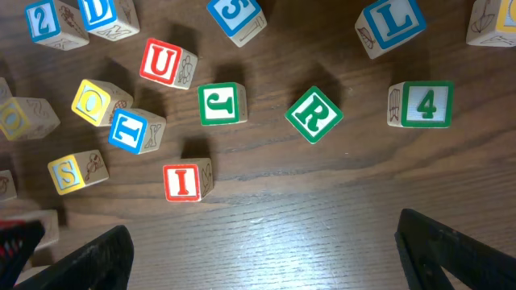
### Suppose the block at (x=189, y=174) gets towed away from the wooden cube at (x=77, y=170). Which side of the block at (x=189, y=174) is at the front, left or right?
right

### For an observer opposite the camera and looking at it, does the block at (x=189, y=174) appear to the left of the wooden cube at (x=77, y=170)?
yes

